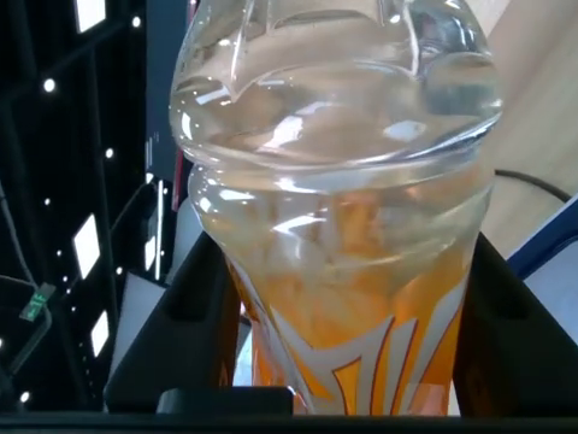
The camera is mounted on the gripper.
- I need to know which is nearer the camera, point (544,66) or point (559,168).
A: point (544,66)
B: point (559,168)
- B
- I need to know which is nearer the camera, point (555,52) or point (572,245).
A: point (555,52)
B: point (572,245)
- B
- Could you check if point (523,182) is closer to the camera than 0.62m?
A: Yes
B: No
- A
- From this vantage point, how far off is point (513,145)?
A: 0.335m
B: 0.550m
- A
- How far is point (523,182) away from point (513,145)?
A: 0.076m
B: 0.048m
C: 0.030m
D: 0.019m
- B
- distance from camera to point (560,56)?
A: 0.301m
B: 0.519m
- A
